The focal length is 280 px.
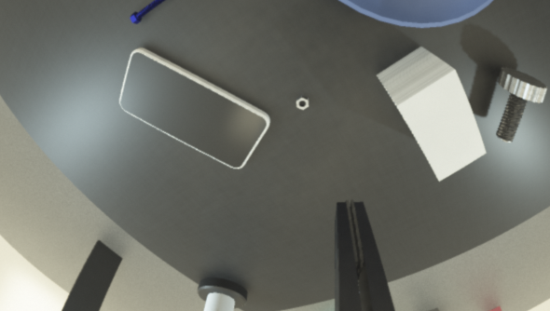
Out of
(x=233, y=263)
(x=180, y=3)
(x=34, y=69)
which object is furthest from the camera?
(x=233, y=263)

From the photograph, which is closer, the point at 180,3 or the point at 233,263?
the point at 180,3

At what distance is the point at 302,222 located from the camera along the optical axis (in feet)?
1.048

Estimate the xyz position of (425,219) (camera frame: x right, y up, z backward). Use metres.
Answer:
(0.187, -0.081, -0.301)

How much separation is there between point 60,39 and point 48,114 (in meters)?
0.109

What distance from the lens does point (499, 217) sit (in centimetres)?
29.1

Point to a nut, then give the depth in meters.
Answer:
[300, 105], 0.230 meters

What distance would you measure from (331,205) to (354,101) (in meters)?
0.127

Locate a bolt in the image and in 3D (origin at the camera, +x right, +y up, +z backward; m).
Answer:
(515, 102), at (0.208, 0.046, -0.172)

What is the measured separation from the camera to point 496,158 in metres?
0.239

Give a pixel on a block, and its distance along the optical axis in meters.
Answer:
(434, 110), 0.157 meters

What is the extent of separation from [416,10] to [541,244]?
7.736ft

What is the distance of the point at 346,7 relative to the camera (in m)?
0.181

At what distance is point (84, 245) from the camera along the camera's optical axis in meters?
1.757

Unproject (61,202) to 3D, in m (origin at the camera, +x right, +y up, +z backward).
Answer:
(-1.453, -0.316, -1.466)

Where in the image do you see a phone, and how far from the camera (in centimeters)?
(191, 109), 23.7 centimeters

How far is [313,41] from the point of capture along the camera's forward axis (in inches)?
7.86

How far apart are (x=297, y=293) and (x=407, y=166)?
304 mm

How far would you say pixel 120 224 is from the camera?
0.374 m

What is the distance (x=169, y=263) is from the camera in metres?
0.419

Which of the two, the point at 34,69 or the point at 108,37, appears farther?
the point at 34,69
